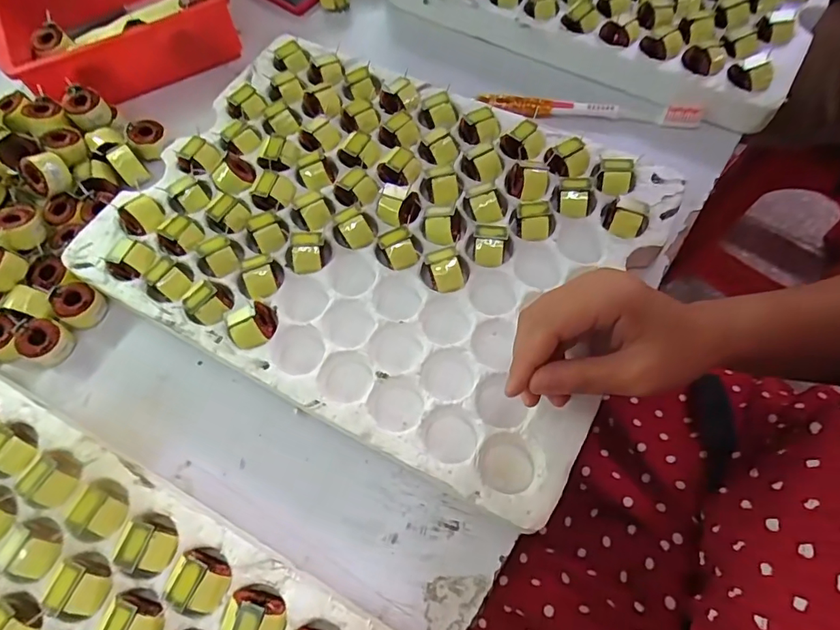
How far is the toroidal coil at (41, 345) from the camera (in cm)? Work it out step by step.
Endpoints: (13, 342), (75, 342)
True size ≈ 4.5 cm
Apparent size = 75 − 13 = 62 px
Focal length ≈ 490 px
Depth = focal length × true size / apparent size = 490 × 4.5 / 62 = 35.6 cm
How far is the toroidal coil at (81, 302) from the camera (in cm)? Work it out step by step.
Endpoints: (50, 304), (107, 304)
True size ≈ 4.3 cm
Apparent size = 107 − 50 = 57 px
Depth = focal length × true size / apparent size = 490 × 4.3 / 57 = 37.0 cm
